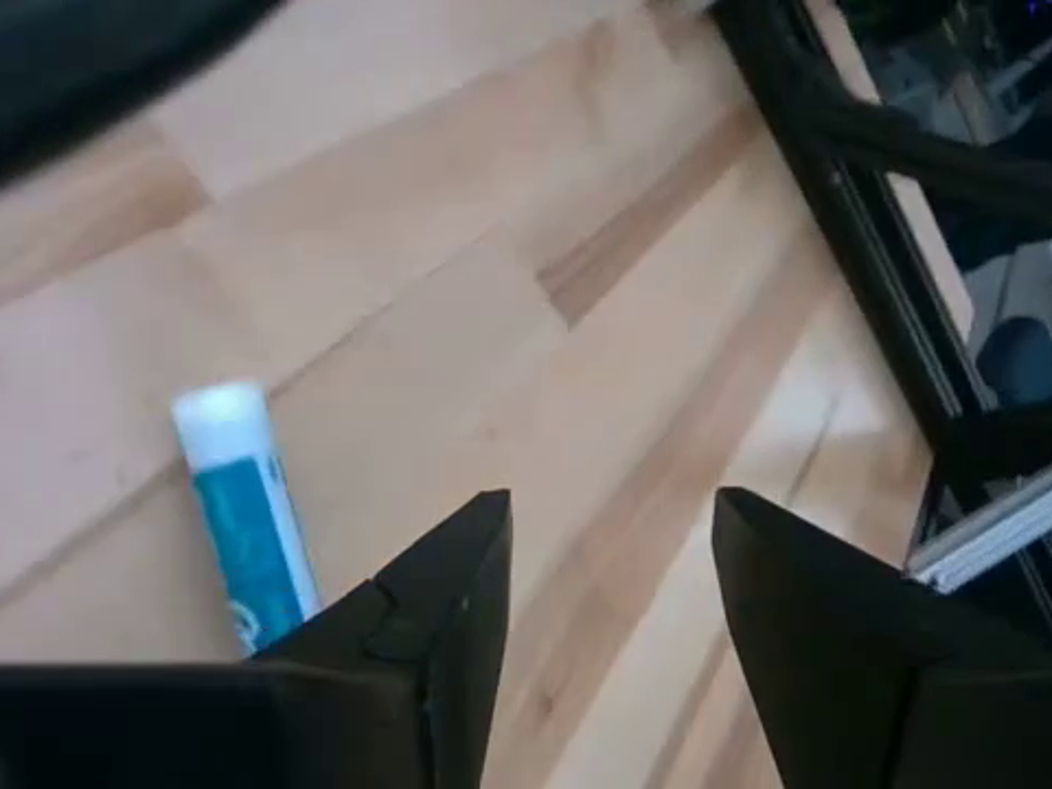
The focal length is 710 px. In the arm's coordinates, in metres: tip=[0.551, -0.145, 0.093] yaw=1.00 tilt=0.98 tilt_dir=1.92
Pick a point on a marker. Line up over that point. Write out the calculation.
Marker: at (222, 413)
Spot straight below the gripper: (340, 583)
Gap right in the picture: about -0.038 m
Gap up in the picture: about 0.030 m
Picture right, in the arm's axes = (cos(yaw), sin(yaw)) = (cos(1.00), sin(1.00)) = (0.540, 0.841)
Picture up, in the arm's axes = (-sin(yaw), cos(yaw)) = (-0.841, 0.540)
Move = gap right * picture right + gap up * picture up = -0.038 * (0.540, 0.841) + 0.030 * (-0.841, 0.540) = (-0.046, -0.016) m
Target = tip + move = (0.551, -0.145) + (-0.046, -0.016) = (0.505, -0.161) m
Length of the move = sqrt((-0.046)^2 + (-0.016)^2) = 0.049 m
Lined up before moving (within 0.02 m)? 0.049 >= 0.02, so no
